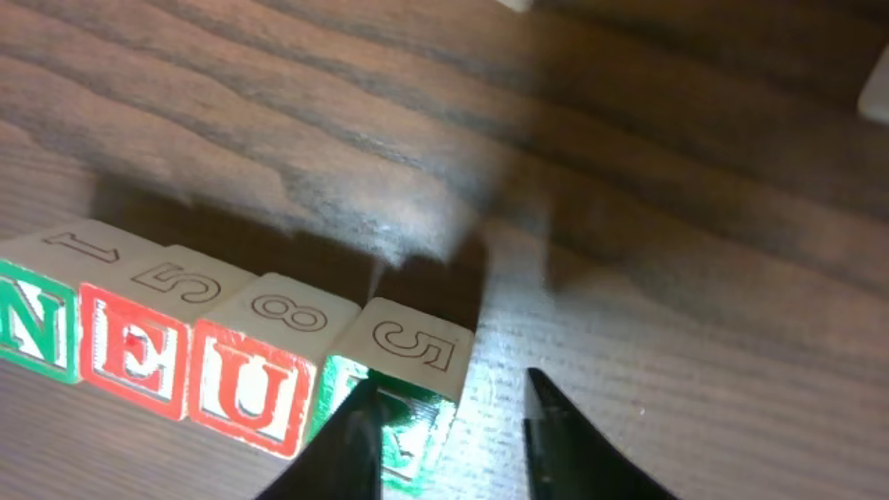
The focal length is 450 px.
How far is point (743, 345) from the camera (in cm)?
10.8
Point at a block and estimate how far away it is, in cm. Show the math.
Position in the image: (75, 252)
Edge pixels: (28, 368), (90, 219)
Size in pixels = sqrt((90 - 28)^2 + (368 - 219)^2) = 161 px
Real size ≈ 4.2 cm
Distance from the camera = focal length * real size / size in pixels = 450 * 4.2 / 161 = 11.7 cm
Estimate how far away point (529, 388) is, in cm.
8.8
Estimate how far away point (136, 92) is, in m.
0.12
